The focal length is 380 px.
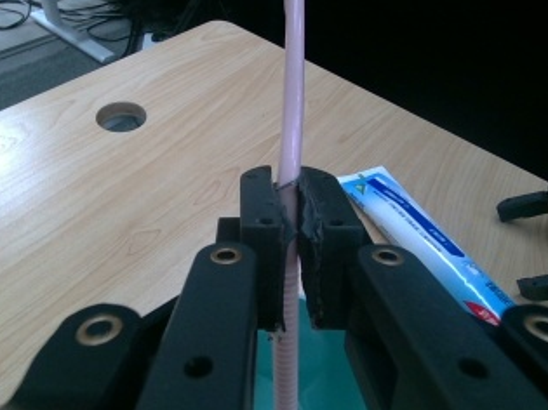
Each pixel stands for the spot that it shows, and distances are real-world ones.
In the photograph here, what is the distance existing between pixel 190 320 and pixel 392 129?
0.42 metres

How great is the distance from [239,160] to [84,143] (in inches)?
5.70

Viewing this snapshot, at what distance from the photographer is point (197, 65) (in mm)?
454

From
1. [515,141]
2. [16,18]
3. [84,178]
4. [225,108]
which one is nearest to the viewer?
[84,178]

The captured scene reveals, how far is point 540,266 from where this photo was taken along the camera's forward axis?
0.34 meters

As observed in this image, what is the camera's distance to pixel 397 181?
15.04 inches

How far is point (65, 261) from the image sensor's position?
26.8 cm

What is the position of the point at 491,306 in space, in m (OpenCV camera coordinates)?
(0.150, 0.070, 0.265)

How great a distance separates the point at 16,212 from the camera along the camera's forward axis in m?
0.29

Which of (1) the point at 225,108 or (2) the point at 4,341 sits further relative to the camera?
(1) the point at 225,108

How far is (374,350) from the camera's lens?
0.08m

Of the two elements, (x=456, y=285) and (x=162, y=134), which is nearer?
(x=456, y=285)

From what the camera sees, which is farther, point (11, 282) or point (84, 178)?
point (84, 178)

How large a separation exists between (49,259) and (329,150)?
0.27m

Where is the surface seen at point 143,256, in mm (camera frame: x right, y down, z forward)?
(-99, 39, 282)

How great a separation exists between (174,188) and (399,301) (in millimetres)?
286

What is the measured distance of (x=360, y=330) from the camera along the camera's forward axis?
8.0cm

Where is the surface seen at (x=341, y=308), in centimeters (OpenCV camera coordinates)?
(1.5, 2.3, 8.6)

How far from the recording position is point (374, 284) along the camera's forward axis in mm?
70

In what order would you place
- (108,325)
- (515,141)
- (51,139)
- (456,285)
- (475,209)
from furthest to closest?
1. (515,141)
2. (475,209)
3. (51,139)
4. (456,285)
5. (108,325)

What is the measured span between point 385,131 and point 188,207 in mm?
244

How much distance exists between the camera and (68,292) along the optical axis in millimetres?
254

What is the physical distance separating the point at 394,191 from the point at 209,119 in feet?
0.65
